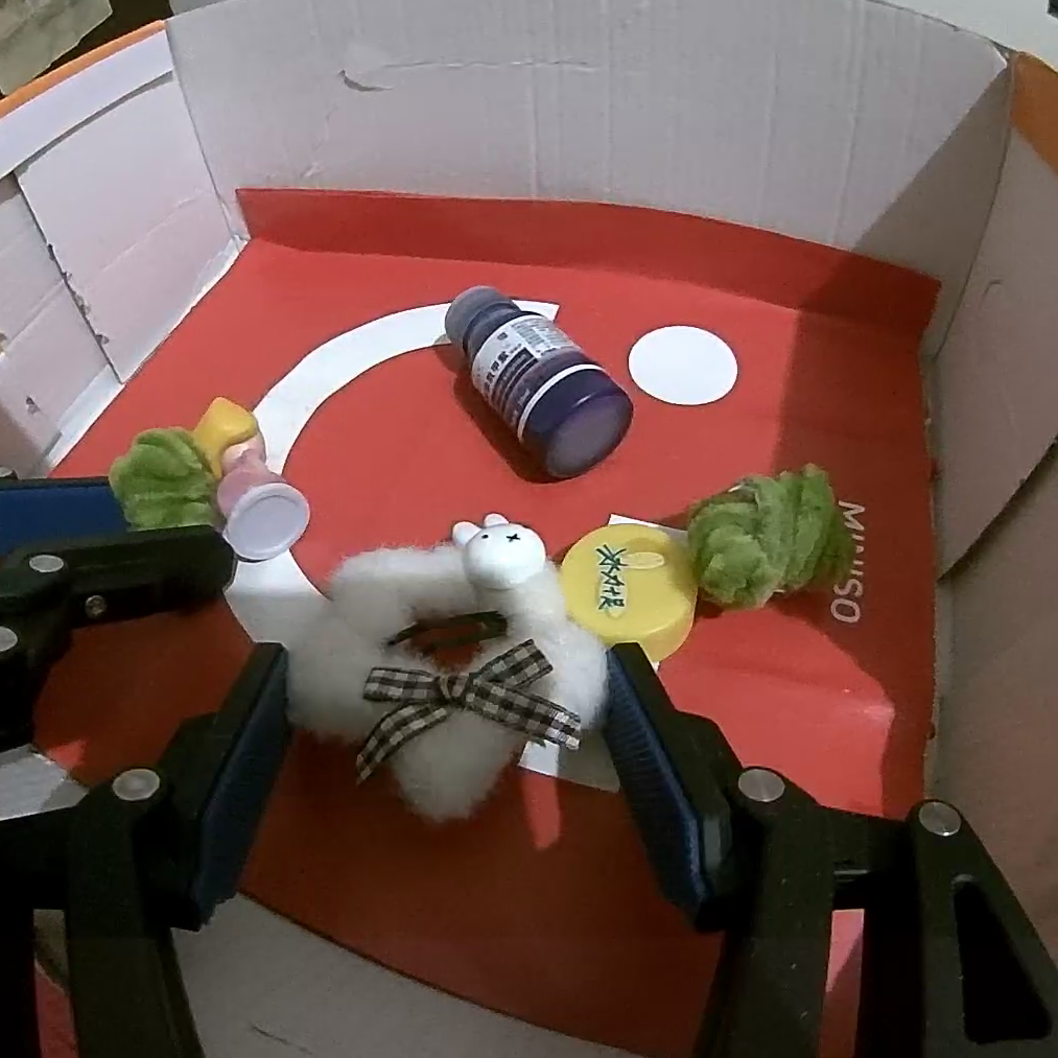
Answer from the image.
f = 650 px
For the dark bottle @ (538, 379), the width is 1 in.
The distance between the lens and the yellow lid @ (626, 588) is 5 in.
